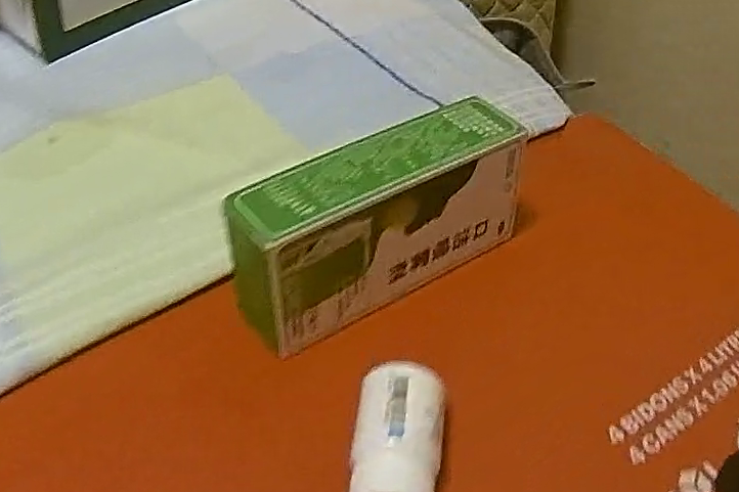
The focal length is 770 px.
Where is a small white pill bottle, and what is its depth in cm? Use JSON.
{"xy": [394, 439], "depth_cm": 22.4}
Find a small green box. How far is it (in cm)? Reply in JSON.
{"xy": [337, 235], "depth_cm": 25.1}
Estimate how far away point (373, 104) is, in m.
0.378
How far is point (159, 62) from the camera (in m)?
0.399
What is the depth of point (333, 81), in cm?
39.1
